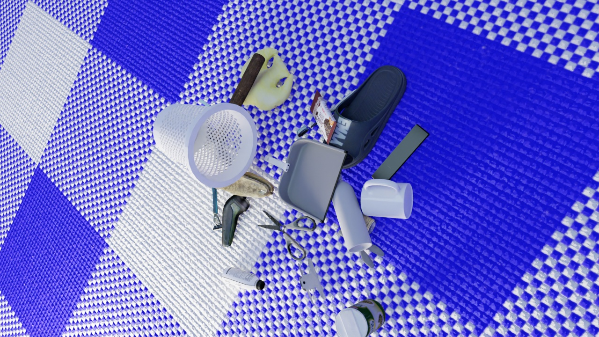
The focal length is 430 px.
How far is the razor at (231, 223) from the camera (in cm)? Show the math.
Opposite edges: (245, 197), (222, 245)
Actual size across the view ≈ 13.8 cm
Size in pixels = sqrt((245 - 222)^2 + (245 - 197)^2) = 53 px
Distance = focal length * actual size / size in pixels = 430 * 13.8 / 53 = 112.0 cm
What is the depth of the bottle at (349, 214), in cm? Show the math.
Opposite edges: (340, 177), (363, 250)
Actual size across the view ≈ 16.6 cm
Size in pixels = sqrt((363 - 340)^2 + (250 - 177)^2) = 77 px
Distance = focal length * actual size / size in pixels = 430 * 16.6 / 77 = 92.7 cm
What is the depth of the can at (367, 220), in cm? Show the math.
Opposite edges: (338, 231), (375, 226)
Actual size across the view ≈ 8.3 cm
Size in pixels = sqrt((375 - 338)^2 + (231 - 226)^2) = 37 px
Distance = focal length * actual size / size in pixels = 430 * 8.3 / 37 = 96.5 cm
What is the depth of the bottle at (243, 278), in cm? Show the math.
Opposite edges: (222, 272), (265, 286)
Actual size across the view ≈ 11.2 cm
Size in pixels = sqrt((265 - 222)^2 + (286 - 272)^2) = 45 px
Distance = focal length * actual size / size in pixels = 430 * 11.2 / 45 = 107.0 cm
